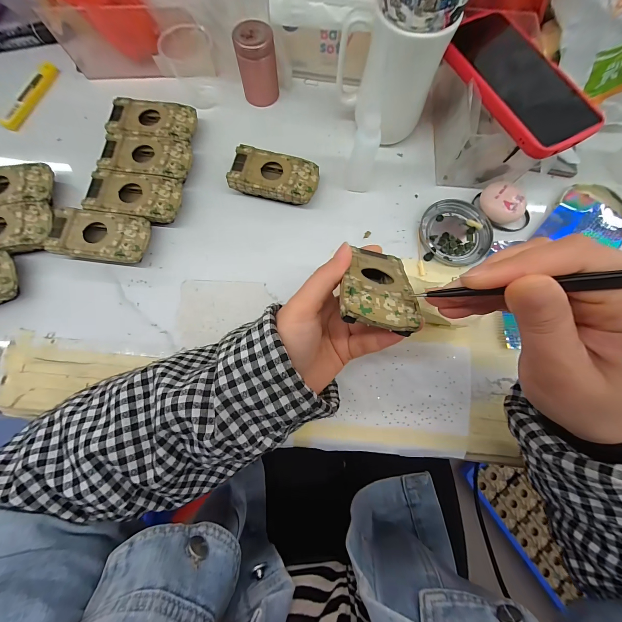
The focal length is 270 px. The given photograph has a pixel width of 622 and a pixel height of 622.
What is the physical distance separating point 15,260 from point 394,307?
38.6cm

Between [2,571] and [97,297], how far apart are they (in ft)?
0.71

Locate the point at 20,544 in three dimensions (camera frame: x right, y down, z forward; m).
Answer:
(-0.185, 0.149, 0.172)

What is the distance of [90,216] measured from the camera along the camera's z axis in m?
0.28

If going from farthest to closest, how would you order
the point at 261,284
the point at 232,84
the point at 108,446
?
the point at 232,84 → the point at 261,284 → the point at 108,446

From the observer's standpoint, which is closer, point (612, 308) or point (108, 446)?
point (612, 308)

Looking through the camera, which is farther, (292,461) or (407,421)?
(292,461)

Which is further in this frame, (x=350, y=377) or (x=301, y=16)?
(x=301, y=16)

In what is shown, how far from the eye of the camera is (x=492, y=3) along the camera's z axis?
29.0 cm

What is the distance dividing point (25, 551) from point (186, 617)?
0.11 metres

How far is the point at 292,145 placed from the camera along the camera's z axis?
0.34 metres

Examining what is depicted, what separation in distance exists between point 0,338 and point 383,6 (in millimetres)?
473

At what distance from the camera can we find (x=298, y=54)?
333 millimetres

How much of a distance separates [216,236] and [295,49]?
9.88 inches

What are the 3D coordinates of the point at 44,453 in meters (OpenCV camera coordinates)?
(-0.188, 0.101, 0.191)

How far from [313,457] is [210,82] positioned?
0.52m

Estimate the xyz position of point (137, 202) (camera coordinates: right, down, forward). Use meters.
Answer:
(-0.185, -0.115, 0.287)

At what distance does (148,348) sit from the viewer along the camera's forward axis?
275mm

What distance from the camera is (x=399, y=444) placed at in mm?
259

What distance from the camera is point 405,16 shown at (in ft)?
0.75

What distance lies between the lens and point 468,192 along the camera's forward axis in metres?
0.32

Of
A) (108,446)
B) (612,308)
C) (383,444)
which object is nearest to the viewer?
(612,308)

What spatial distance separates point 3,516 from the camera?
0.18 meters
